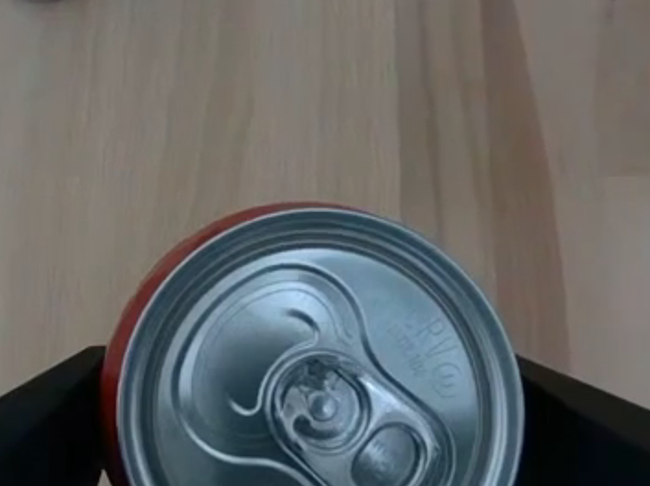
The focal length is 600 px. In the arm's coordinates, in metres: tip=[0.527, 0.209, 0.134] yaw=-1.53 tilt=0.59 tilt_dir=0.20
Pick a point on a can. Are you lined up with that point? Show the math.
Can: pixel (313, 402)
Where the gripper would land: (313, 382)
Offset right in the picture ≈ 0.001 m
Offset up in the picture ≈ -0.004 m
Picture right, in the arm's axes = (cos(yaw), sin(yaw)) = (cos(-1.53), sin(-1.53)) = (0.041, -0.999)
Picture up, in the arm's axes = (-sin(yaw), cos(yaw)) = (0.999, 0.041)
Move = offset right * picture right + offset up * picture up = 0.001 * (0.041, -0.999) + (-0.004) * (0.999, 0.041) = (-0.004, -0.001) m
Target = tip + move = (0.527, 0.209) + (-0.004, -0.001) = (0.523, 0.208) m
Length of the move = sqrt((-0.004)^2 + (-0.001)^2) = 0.004 m
Lined up (within 0.02 m)? 0.004 < 0.02, so yes
